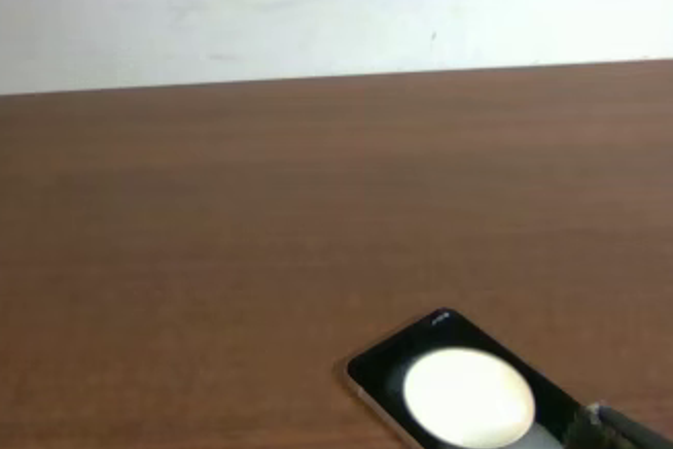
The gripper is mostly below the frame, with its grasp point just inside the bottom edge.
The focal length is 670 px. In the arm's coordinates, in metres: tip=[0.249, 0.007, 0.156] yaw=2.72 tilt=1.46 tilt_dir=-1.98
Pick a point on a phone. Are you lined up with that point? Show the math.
Phone: at (468, 433)
Spot straight below the gripper: below the picture
Error right in the picture ≈ 0.075 m
Error up in the picture ≈ 0.127 m
Picture right, in the arm's axes = (cos(yaw), sin(yaw)) = (cos(2.72), sin(2.72)) = (-0.912, 0.409)
Picture up, in the arm's axes = (-sin(yaw), cos(yaw)) = (-0.409, -0.912)
Move = error right × picture right + error up × picture up = 0.075 × (-0.912, 0.409) + 0.127 × (-0.409, -0.912) = (-0.120, -0.085) m
New position = tip + move = (0.249, 0.007) + (-0.120, -0.085) = (0.129, -0.078) m
Length of the move = √((-0.120)² + (-0.085)²) = 0.147 m
Lined up (within 0.02 m)? 0.147 ≥ 0.02, so no
